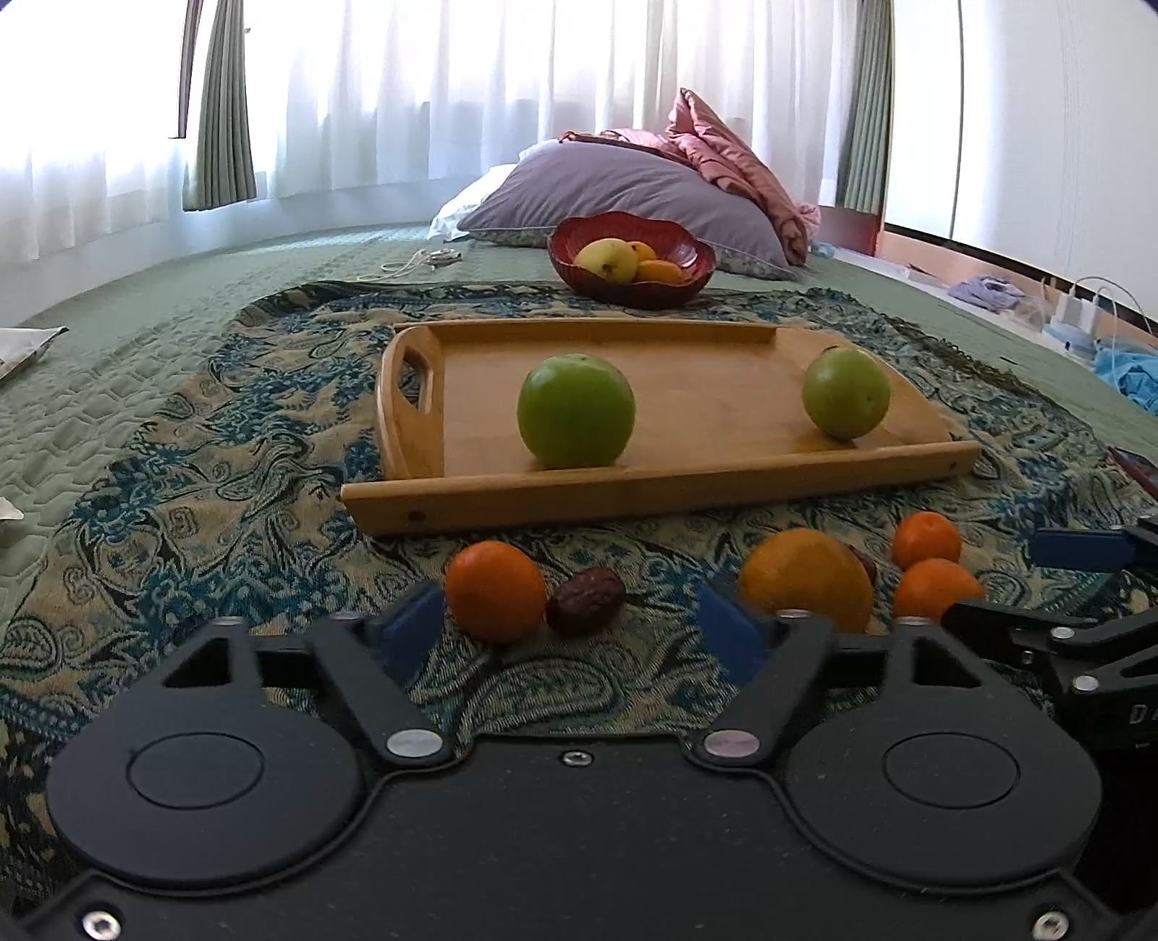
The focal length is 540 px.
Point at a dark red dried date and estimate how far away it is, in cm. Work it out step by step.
Position in the image: (593, 596)
Edge pixels: (552, 628), (620, 579)
Apparent size = sqrt((620 - 552)**2 + (628 - 579)**2) = 84 px
Actual size ~ 3.0 cm
Depth = focal length * actual size / apparent size = 540 * 3.0 / 84 = 19.3 cm
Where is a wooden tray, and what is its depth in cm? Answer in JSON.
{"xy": [725, 433], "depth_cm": 31.7}
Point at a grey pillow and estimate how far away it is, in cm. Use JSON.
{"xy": [569, 178], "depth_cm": 102.2}
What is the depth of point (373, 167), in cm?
147.0
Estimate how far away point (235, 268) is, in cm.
95.1
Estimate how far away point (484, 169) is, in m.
1.528
